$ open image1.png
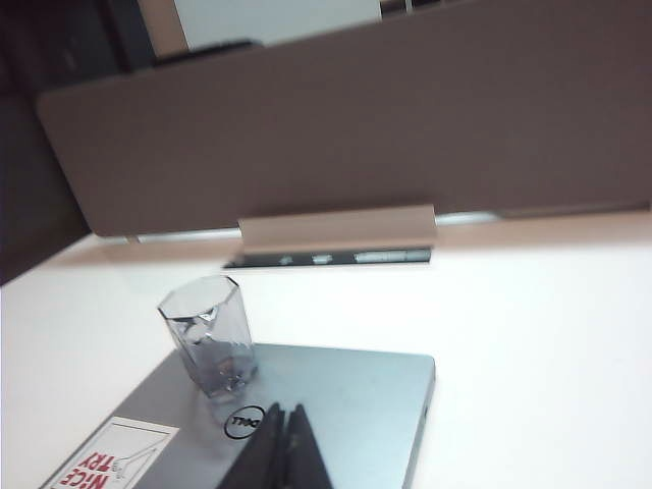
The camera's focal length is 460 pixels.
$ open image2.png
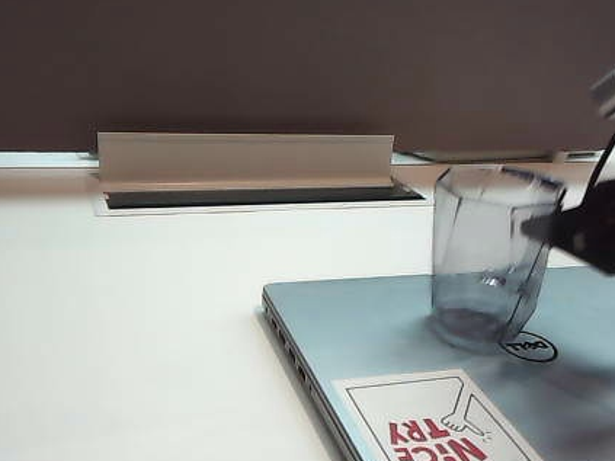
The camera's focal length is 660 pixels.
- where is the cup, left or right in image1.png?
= left
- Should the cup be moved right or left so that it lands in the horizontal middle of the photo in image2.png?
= left
